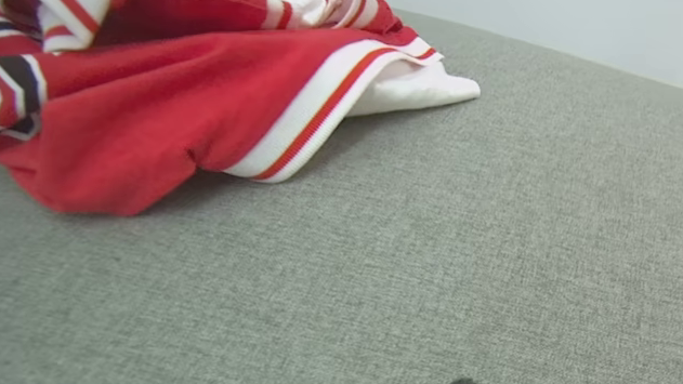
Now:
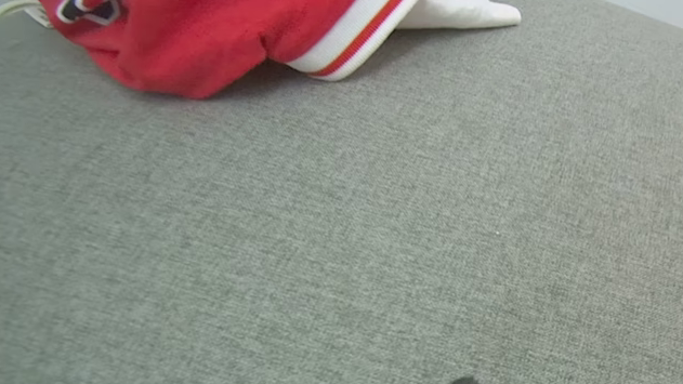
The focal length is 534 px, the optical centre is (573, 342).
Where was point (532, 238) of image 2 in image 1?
[491, 354]
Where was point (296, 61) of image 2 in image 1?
[231, 167]
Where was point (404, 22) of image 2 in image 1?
[351, 112]
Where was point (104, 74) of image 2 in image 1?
[26, 191]
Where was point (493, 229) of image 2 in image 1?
[448, 347]
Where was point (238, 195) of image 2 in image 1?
[165, 329]
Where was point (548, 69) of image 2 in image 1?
[508, 148]
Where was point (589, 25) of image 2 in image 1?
[553, 91]
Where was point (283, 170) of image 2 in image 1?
[216, 295]
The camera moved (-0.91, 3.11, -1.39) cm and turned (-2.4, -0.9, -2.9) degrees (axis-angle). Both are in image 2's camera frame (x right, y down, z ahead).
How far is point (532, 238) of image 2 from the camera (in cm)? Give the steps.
Same point in image 1: (491, 354)
Lens distortion: small
Corrected for the turn = (491, 354) rotated by (2.4, 0.9, 2.9) degrees = (500, 328)
Disparity in y = 328 - 238 = 90 px
Pixels from centre = 328 - 342 = -14 px
Depth = (focal length · move down - pixels from centre · move ahead) / disparity = (534 · 3.11 - (-14) · (-1.39)) / 90 = (1660.74 - 19.46) / 90 = 1641.28 / 90 = 18.2 cm
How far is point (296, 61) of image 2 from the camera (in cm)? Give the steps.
Same point in image 1: (231, 167)
Lens distortion: too large to triangulate
Depth ≈ 19.4 cm
